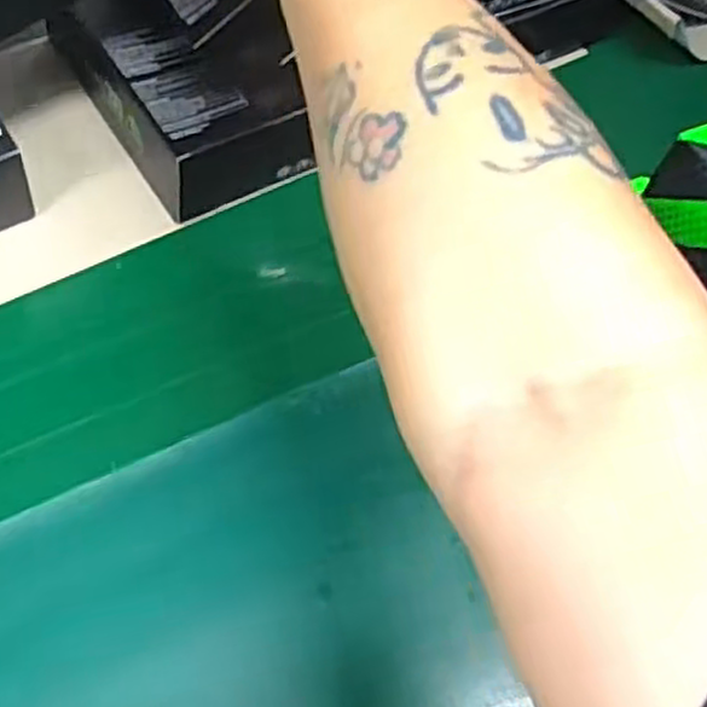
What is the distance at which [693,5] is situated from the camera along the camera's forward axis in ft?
1.912

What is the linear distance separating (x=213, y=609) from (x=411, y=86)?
0.765 feet

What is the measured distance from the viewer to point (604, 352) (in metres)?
0.216

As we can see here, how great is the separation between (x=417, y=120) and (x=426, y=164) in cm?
1.4

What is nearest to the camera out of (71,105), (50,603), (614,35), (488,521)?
(488,521)

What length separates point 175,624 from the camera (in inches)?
14.31

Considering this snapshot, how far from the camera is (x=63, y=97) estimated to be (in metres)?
0.494

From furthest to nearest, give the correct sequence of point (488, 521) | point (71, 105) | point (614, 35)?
point (614, 35) > point (71, 105) > point (488, 521)

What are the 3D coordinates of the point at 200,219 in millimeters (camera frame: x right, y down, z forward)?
(-86, -74, 461)

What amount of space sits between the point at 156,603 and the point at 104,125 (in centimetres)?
27.8

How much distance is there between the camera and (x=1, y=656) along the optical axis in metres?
0.335

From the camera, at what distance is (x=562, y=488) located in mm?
212

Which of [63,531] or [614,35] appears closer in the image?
[63,531]

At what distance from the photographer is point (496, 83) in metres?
0.240

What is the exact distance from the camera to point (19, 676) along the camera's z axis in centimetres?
33.7

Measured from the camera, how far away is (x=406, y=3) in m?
0.265

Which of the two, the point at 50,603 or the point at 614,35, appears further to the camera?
the point at 614,35

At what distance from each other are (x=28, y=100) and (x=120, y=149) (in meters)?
0.065

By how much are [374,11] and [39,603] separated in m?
0.261

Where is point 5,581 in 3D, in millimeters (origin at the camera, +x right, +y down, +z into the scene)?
(-142, 92, 344)

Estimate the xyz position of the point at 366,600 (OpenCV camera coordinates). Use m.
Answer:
(0.003, 0.100, 0.374)

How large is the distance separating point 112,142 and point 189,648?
0.285m
